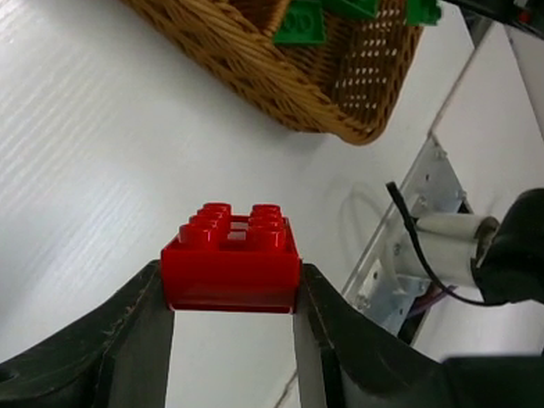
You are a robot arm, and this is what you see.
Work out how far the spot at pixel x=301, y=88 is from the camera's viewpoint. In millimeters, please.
334mm
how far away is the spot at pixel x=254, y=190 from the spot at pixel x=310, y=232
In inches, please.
2.8in
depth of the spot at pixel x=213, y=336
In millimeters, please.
378mm
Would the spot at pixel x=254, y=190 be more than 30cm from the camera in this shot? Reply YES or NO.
YES
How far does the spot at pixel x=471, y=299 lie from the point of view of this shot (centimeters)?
58.5cm
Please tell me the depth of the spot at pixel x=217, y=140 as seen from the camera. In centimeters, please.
37.1cm
